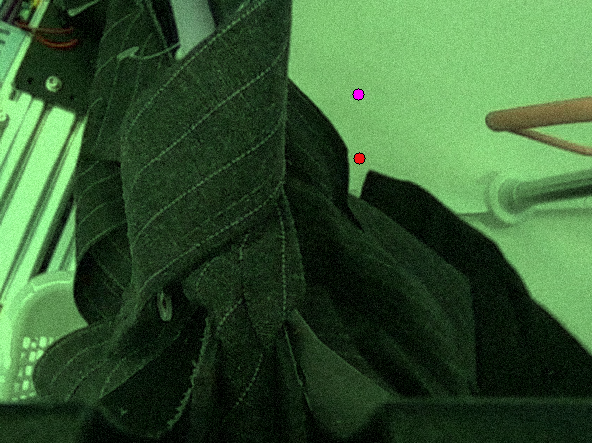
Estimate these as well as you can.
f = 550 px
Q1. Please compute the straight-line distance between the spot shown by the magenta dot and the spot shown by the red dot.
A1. 6.8 centimetres

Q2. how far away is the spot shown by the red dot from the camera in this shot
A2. 55.5 centimetres

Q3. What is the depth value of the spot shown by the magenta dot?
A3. 56.7 centimetres

